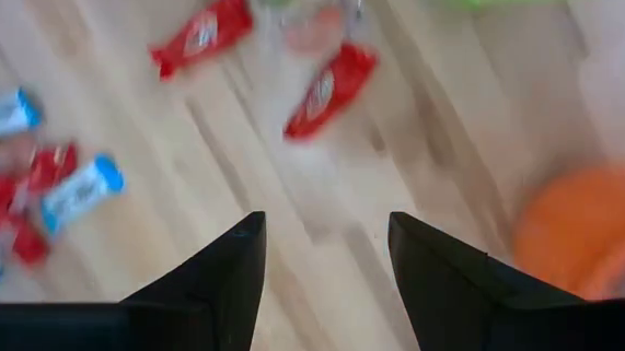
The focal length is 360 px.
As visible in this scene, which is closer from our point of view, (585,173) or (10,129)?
(585,173)

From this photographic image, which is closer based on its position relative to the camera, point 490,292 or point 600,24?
point 490,292

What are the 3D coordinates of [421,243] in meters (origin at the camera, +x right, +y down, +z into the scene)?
(0.026, 0.016, 0.087)

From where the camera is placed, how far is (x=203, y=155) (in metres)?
0.299

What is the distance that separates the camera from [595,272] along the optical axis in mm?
140

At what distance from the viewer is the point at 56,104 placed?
30.9 centimetres

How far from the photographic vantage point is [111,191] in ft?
1.024

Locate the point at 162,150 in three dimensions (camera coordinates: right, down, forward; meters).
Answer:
(-0.129, -0.022, 0.303)

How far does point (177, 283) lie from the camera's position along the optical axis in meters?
0.062

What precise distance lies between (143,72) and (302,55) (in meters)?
0.135

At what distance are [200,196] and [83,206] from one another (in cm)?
11.3

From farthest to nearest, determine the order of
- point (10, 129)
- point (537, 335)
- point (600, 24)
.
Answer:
point (10, 129)
point (600, 24)
point (537, 335)

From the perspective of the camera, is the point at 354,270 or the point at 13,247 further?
the point at 13,247

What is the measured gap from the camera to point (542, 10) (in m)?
0.238

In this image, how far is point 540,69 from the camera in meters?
0.246

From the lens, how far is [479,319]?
6.6cm

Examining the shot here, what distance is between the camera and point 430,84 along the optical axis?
0.259 m

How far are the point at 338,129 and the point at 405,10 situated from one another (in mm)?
96

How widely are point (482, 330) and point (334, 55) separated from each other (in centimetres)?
22.5

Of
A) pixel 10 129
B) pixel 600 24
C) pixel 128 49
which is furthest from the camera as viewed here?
pixel 10 129

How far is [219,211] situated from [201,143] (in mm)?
60

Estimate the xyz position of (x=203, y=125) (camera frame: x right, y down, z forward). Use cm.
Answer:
(-9.1, -4.2, 29.2)

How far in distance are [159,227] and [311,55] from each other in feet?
0.668
